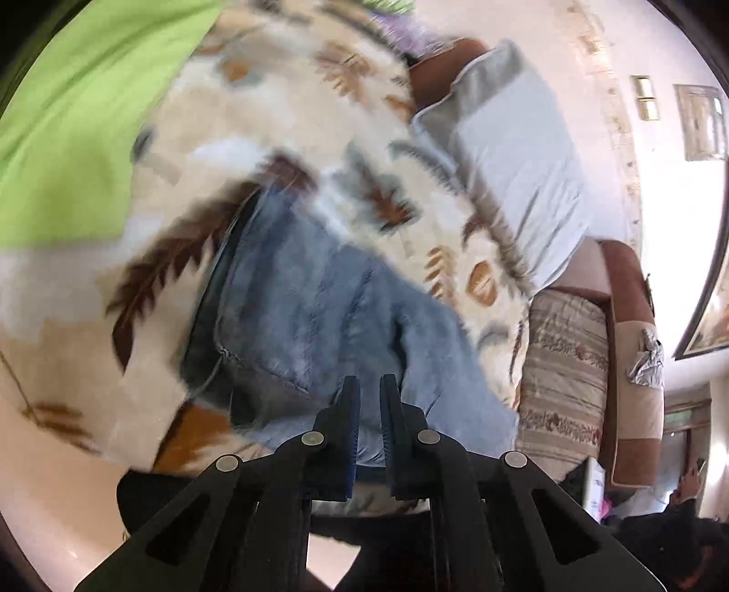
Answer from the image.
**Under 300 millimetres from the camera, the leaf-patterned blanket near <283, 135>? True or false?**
true

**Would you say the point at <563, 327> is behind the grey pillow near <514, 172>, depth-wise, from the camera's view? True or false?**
true

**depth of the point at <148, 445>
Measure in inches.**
5 inches

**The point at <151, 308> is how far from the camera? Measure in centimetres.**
14 centimetres

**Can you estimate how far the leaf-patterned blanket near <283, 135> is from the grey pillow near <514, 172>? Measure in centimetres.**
54 centimetres

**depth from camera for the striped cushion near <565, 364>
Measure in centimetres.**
74 centimetres

